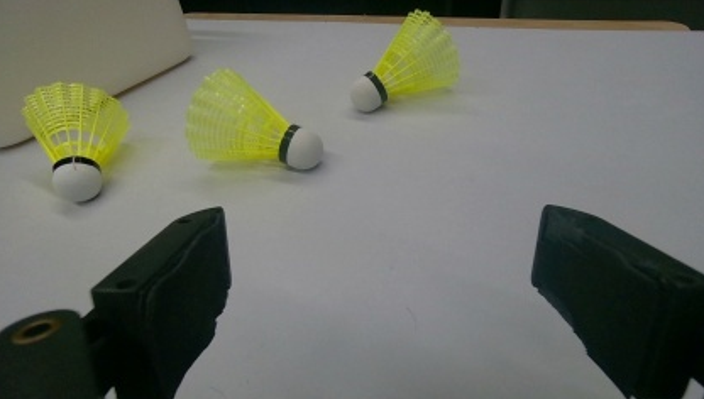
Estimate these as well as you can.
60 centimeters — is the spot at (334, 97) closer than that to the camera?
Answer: Yes.
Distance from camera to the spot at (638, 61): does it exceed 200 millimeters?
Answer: Yes.
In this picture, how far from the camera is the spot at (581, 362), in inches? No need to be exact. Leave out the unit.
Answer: 5
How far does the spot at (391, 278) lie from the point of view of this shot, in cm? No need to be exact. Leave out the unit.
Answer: 17
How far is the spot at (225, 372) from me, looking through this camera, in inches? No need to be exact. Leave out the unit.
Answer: 6
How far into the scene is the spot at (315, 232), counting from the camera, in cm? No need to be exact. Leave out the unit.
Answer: 20
